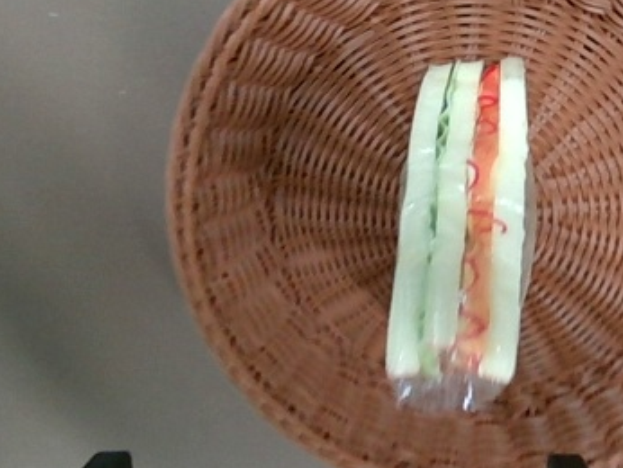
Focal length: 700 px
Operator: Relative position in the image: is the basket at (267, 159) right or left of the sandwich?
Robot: left
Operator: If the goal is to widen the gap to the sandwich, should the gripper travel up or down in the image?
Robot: down
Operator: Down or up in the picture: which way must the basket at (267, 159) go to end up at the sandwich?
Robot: down
